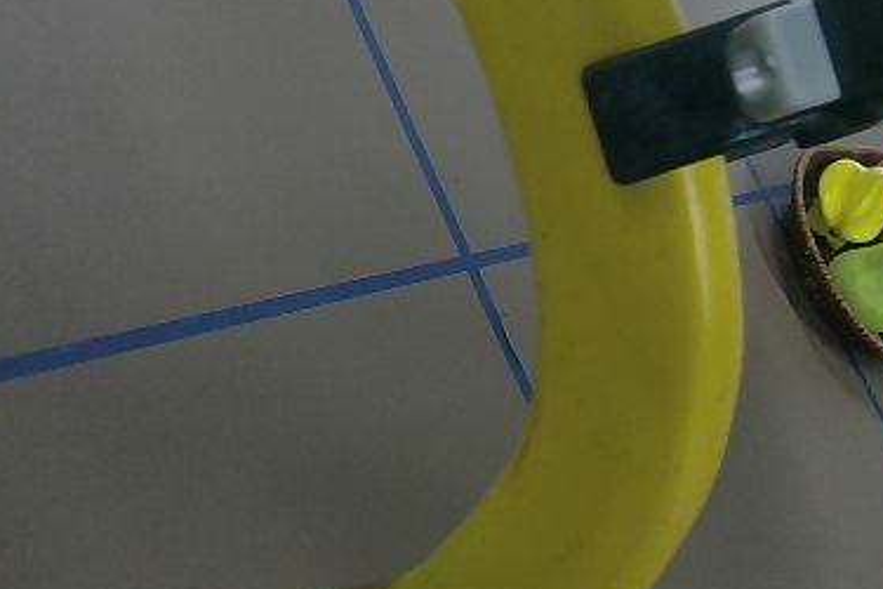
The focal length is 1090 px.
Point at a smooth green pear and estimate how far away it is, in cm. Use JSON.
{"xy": [877, 274], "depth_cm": 93.2}
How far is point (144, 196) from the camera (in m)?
0.555
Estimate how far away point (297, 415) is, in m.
0.555
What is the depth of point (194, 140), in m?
0.593
